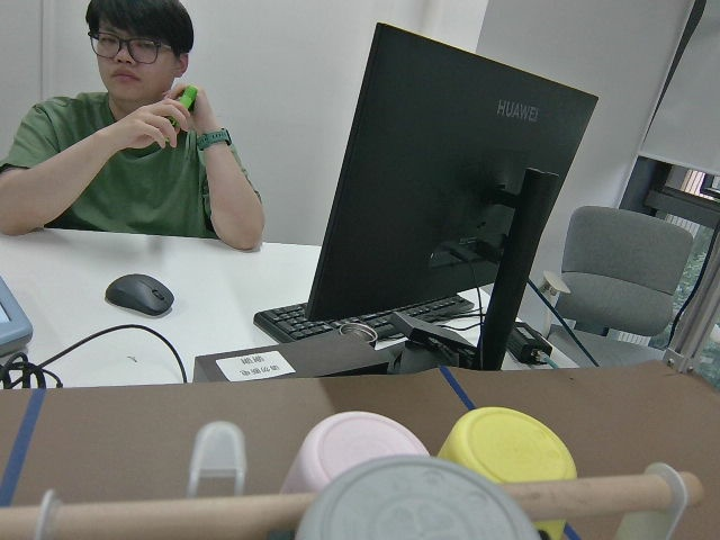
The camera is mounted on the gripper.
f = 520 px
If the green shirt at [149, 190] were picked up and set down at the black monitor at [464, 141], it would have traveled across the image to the right.
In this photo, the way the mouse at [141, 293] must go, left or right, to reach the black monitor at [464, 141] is right.
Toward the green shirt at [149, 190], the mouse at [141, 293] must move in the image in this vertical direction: up.
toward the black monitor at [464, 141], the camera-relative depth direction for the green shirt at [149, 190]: closer
